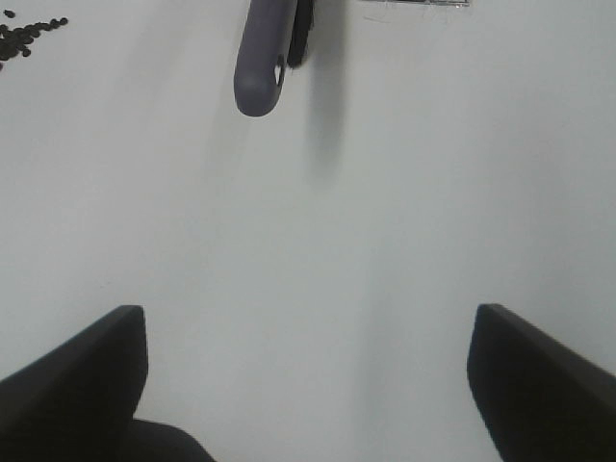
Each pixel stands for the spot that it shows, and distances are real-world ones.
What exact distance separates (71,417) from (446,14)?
48.0 cm

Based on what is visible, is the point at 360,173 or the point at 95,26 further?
the point at 95,26

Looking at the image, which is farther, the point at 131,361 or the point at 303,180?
the point at 303,180

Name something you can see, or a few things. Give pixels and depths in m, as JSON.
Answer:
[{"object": "beans", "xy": [24, 35], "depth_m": 0.466}, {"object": "brush handle", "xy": [261, 62], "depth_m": 0.283}]

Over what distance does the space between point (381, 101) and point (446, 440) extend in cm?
28.0

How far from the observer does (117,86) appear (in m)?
0.447

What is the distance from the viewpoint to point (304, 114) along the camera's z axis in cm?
43.4

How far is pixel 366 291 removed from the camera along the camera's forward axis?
0.379m

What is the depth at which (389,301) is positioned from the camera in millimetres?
376

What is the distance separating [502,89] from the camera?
0.437 meters

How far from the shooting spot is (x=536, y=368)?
0.088 meters

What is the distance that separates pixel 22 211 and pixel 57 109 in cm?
9.9

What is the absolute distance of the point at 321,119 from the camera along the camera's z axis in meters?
0.432

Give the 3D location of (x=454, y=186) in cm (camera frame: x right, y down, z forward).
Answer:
(12.3, -2.4, 40.7)

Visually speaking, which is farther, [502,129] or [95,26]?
[95,26]

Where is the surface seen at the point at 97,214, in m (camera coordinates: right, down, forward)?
(-0.176, 0.000, 0.406)

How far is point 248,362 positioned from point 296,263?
8.4cm

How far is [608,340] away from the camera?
363 mm
